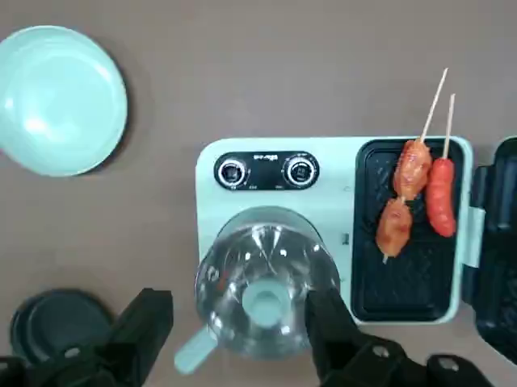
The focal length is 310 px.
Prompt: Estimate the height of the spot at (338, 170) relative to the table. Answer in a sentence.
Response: It's 1.9 inches up.

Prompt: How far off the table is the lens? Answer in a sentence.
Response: The camera is at 17.6 inches.

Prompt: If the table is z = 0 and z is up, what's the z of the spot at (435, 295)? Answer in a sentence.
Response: Its height is 1.7 inches.

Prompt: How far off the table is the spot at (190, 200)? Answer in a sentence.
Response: It's 0.0 inches up.

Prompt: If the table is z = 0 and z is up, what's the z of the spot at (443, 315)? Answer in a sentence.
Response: Its height is 1.7 inches.

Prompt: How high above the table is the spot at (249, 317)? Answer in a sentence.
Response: Its height is 6.3 inches.

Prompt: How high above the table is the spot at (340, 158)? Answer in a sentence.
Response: Its height is 1.9 inches.

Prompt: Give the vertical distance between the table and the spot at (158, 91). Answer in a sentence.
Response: It's 0.0 inches up.

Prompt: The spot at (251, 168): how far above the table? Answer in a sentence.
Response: Its height is 2.0 inches.

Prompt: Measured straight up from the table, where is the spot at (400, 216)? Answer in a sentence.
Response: It's 2.7 inches up.

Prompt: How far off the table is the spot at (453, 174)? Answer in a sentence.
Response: It's 2.3 inches up.

